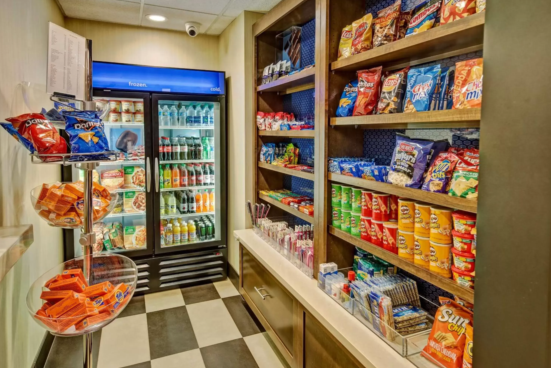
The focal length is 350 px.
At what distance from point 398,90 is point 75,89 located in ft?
5.26

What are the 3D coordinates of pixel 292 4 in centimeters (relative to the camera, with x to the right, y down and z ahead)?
(13, -132, 259)

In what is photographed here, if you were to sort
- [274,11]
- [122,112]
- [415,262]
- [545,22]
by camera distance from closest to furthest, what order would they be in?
[545,22] → [415,262] → [274,11] → [122,112]

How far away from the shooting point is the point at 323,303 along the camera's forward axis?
198cm

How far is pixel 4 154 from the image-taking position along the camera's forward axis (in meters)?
1.82

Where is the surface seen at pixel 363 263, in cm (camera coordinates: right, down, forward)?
(53, 48, 213)

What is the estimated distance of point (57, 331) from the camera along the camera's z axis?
1.42 meters

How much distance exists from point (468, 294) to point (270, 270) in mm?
1473

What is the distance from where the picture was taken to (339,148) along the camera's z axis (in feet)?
7.33

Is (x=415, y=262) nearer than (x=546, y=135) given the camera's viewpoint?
No

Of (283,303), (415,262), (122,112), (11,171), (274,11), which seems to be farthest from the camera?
(122,112)

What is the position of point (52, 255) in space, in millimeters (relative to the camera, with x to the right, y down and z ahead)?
(-1872, 604, 2952)

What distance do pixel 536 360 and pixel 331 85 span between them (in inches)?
72.7

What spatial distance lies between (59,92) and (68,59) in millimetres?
175

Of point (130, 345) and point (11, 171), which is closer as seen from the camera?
point (11, 171)

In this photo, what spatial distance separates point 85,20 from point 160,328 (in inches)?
122

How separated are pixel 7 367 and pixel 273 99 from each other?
275 cm

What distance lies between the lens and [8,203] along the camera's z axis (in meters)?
1.86

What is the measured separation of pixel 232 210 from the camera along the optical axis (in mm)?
3946

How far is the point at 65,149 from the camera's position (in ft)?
5.05

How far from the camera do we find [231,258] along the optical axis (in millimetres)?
3957

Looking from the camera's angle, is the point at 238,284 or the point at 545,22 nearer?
the point at 545,22

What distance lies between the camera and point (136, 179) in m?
3.79
